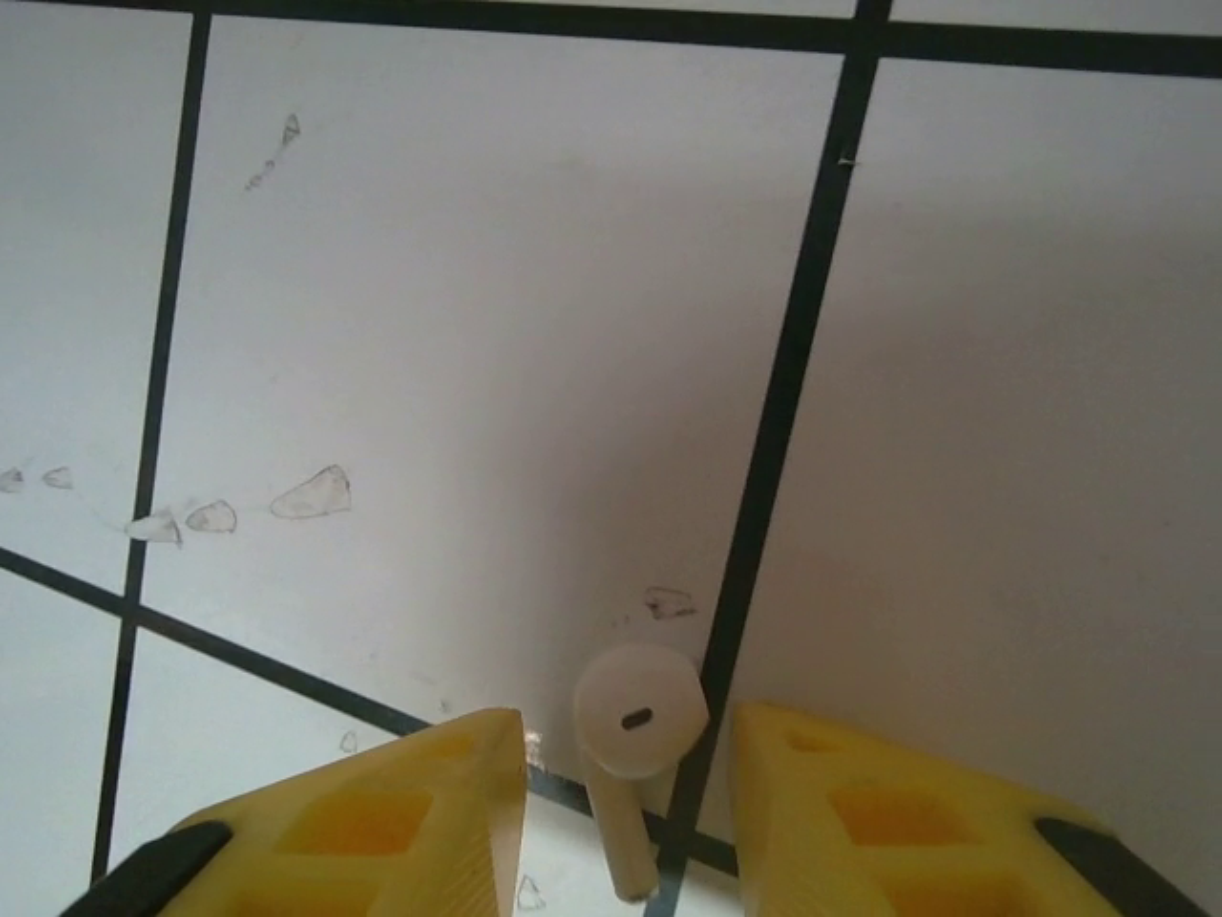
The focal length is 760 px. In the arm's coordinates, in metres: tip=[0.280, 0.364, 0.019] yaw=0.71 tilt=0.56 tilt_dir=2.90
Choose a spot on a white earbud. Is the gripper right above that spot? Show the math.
White earbud: at (640, 717)
Going straight down, the gripper lands at: (627, 744)
Offset right in the picture: about 0.001 m
Offset up in the picture: about 0.003 m
Picture right, in the arm's axes = (cos(yaw), sin(yaw)) = (cos(0.71), sin(0.71)) = (0.758, 0.652)
Picture up, in the arm's axes = (-sin(yaw), cos(yaw)) = (-0.652, 0.758)
Move = offset right * picture right + offset up * picture up = 0.001 * (0.758, 0.652) + 0.003 * (-0.652, 0.758) = (-0.001, 0.003) m
Target = tip + move = (0.280, 0.364) + (-0.001, 0.003) = (0.279, 0.367) m
Length of the move = sqrt((-0.001)^2 + 0.003^2) = 0.003 m
Lined up (within 0.02 m)? 0.003 < 0.02, so yes
